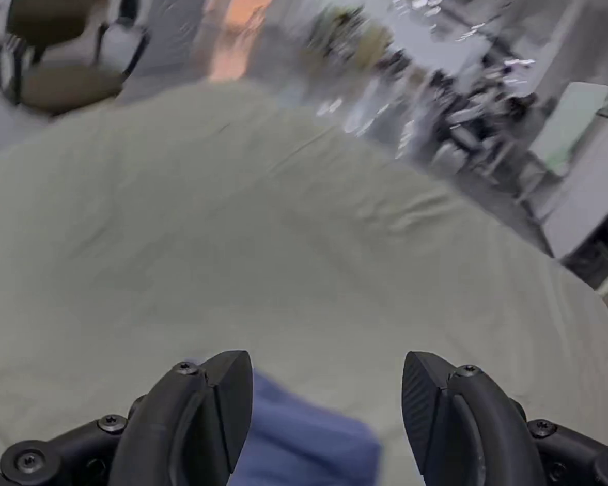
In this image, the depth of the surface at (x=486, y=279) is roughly 25.5in.
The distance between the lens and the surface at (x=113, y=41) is 32.1in.
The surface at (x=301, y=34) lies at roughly 211.6in from the camera.
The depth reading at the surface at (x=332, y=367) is 13.4in.
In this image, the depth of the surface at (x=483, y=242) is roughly 32.0in.
